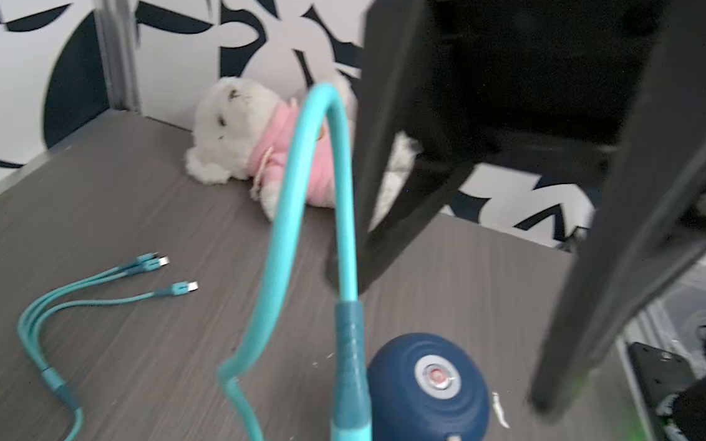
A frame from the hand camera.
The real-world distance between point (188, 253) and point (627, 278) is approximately 43.8 centimeters.
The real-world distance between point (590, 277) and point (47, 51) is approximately 66.0 centimeters.
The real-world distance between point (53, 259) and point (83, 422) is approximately 17.8 centimeters.
